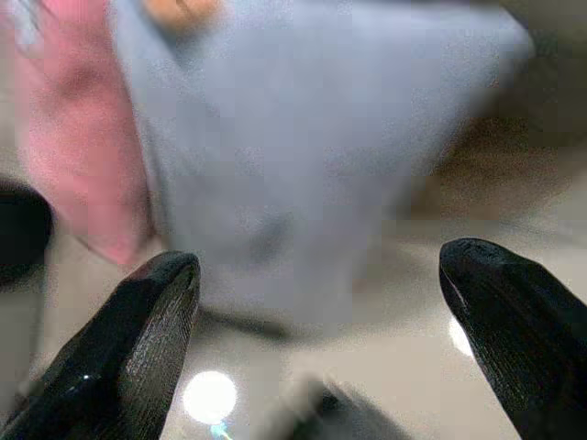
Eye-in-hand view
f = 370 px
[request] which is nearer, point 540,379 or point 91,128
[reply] Point 540,379
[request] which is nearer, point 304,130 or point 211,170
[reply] Point 304,130
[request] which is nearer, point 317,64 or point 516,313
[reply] Point 516,313
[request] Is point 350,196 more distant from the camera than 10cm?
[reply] Yep
